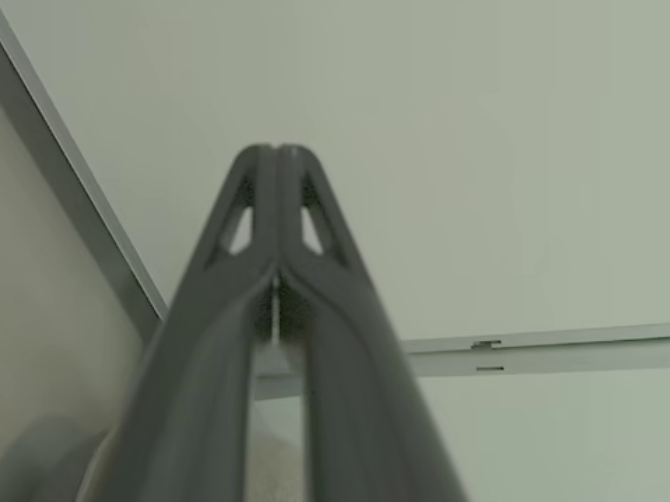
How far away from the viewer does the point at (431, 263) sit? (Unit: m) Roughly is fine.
0.82 metres.
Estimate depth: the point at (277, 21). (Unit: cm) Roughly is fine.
60 centimetres.
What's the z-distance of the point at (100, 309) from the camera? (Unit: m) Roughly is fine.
0.90 metres.
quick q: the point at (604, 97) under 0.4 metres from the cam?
No.
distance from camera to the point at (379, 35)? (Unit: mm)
609 millimetres.
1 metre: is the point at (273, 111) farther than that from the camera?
No.
